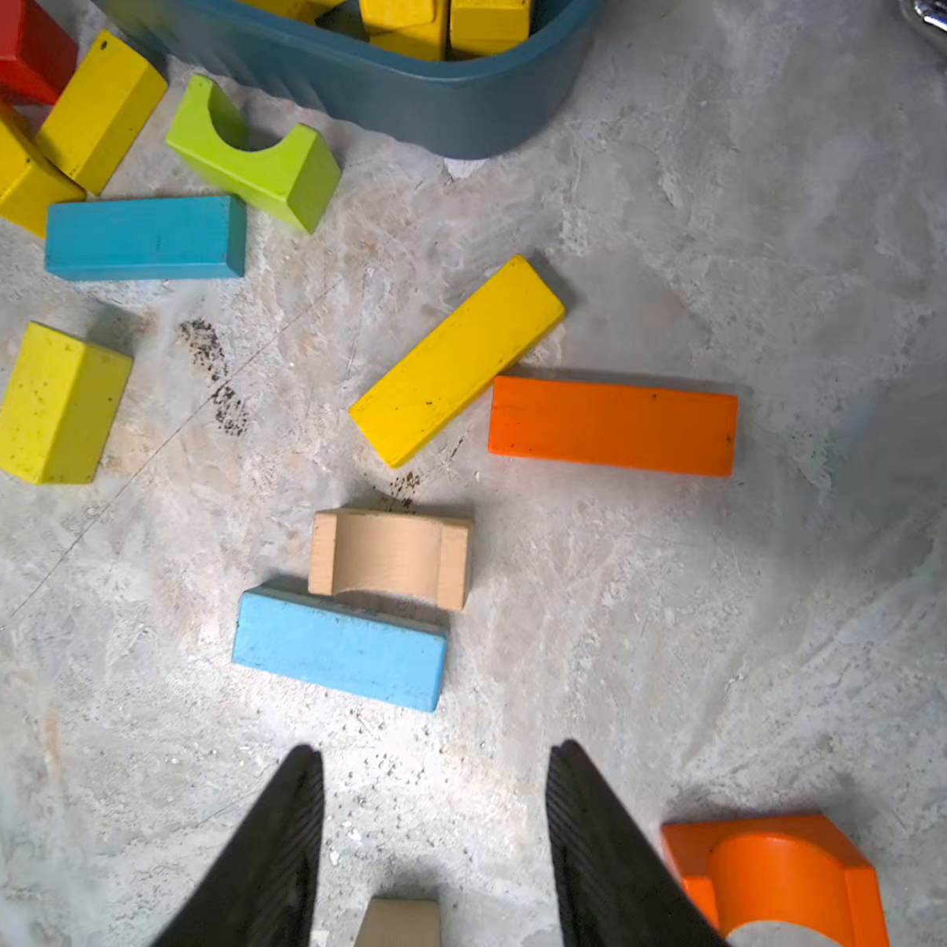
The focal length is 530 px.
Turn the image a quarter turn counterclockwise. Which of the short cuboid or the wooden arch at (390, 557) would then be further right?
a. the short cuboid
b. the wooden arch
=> b. the wooden arch
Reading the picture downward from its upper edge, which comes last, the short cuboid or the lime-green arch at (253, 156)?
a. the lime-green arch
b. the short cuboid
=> b. the short cuboid
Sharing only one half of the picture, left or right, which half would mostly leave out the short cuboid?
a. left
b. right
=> b. right
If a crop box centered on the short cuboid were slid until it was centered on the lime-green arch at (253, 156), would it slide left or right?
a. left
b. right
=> b. right
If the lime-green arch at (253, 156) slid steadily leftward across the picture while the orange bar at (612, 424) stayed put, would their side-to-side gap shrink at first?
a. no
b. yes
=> a. no
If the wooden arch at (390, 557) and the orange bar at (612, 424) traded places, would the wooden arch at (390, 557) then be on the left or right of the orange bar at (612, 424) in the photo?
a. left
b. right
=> b. right
